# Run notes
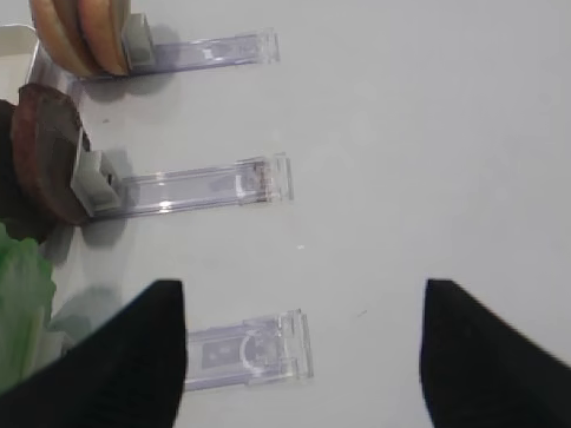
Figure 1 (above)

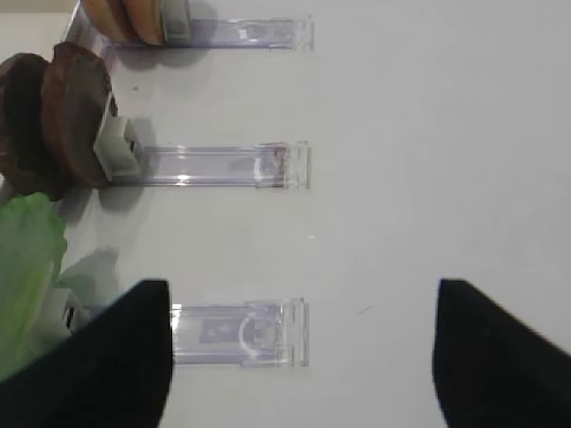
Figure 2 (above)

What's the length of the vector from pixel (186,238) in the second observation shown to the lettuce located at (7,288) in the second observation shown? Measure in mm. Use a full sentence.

A straight line from pixel (186,238) in the second observation shown to the lettuce located at (7,288) in the second observation shown would be 129mm long.

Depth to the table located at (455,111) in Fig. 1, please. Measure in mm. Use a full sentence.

The distance between the lens and the table located at (455,111) in Fig. 1 is 440mm.

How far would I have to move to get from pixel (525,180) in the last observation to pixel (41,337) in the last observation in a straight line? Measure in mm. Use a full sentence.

distance from pixel (525,180) in the last observation to pixel (41,337) in the last observation is roughly 320mm

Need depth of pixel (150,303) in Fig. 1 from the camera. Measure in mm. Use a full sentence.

Pixel (150,303) in Fig. 1 appears at a camera distance of 105mm.

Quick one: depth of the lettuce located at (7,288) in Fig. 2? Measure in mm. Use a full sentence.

From the lens, the lettuce located at (7,288) in Fig. 2 is about 269mm away.

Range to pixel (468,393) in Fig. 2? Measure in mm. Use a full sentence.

The photo places pixel (468,393) in Fig. 2 at a depth of 102mm.

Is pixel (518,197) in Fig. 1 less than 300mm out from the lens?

No.

